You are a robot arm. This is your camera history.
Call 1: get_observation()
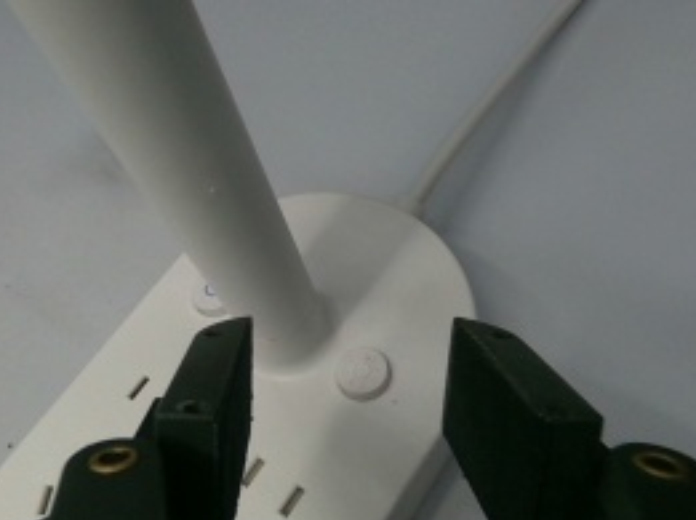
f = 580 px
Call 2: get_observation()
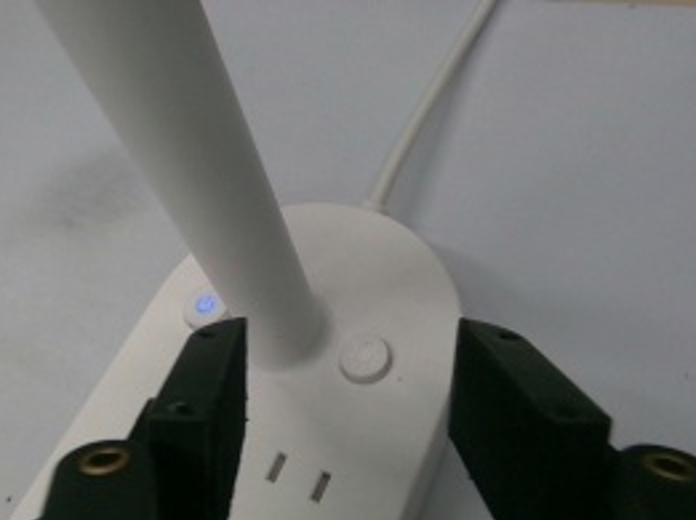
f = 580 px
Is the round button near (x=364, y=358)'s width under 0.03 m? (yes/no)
Yes
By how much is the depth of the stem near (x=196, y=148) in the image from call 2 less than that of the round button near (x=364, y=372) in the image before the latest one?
0.048 m
